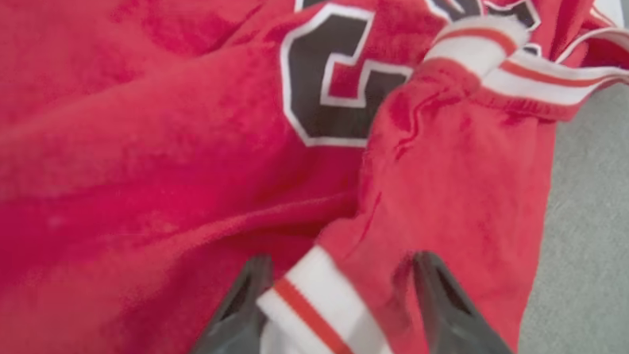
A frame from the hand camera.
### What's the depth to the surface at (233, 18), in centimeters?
About 15.0 cm

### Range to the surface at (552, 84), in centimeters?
About 17.8 cm

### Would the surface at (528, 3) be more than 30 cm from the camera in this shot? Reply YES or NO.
NO

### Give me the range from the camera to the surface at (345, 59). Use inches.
About 6.1 in

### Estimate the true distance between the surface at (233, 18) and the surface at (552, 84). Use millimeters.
About 145 mm

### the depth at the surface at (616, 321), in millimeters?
About 206 mm

